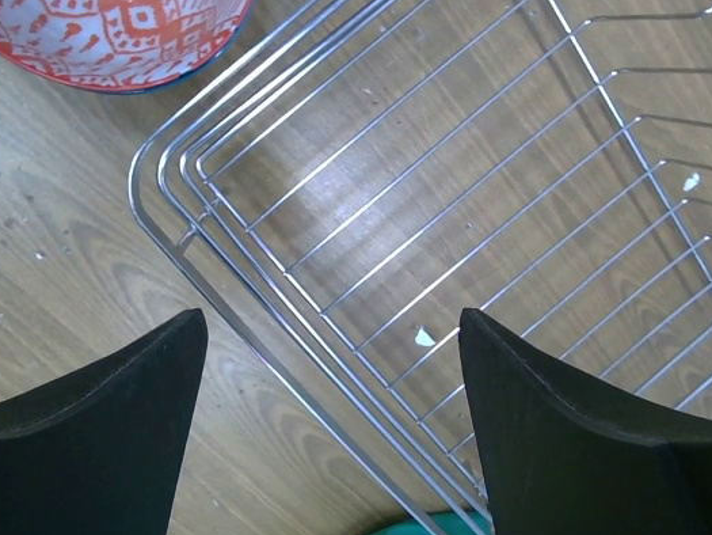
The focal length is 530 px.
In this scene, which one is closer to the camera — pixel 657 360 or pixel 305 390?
pixel 305 390

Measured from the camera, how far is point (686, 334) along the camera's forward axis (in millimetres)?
371

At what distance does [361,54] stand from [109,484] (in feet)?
0.803

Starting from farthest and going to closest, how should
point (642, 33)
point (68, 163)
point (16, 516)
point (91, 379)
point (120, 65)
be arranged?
1. point (642, 33)
2. point (68, 163)
3. point (120, 65)
4. point (91, 379)
5. point (16, 516)

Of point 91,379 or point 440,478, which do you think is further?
point 440,478

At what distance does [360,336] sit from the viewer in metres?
0.320

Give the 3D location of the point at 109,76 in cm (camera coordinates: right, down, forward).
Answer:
(-9.6, -7.4, 20.2)

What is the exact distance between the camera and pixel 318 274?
305 millimetres

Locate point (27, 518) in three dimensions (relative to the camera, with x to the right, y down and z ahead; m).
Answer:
(-0.043, 0.033, 0.069)

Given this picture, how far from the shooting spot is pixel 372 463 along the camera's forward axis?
33.8cm

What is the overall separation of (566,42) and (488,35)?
49mm

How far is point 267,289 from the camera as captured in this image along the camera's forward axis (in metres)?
0.301

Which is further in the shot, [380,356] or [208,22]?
[380,356]

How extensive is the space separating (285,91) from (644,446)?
257 mm

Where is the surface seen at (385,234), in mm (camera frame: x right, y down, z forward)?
(17, -19, 308)

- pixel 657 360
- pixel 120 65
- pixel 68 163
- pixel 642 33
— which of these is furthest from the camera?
pixel 657 360

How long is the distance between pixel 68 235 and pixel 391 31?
0.659ft

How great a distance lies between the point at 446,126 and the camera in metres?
0.301

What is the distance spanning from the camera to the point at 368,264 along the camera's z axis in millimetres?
310

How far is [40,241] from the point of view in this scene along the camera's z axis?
27.0 cm

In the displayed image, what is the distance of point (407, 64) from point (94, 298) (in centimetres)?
21.1

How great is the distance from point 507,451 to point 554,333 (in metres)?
0.261

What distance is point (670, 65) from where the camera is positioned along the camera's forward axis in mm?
322
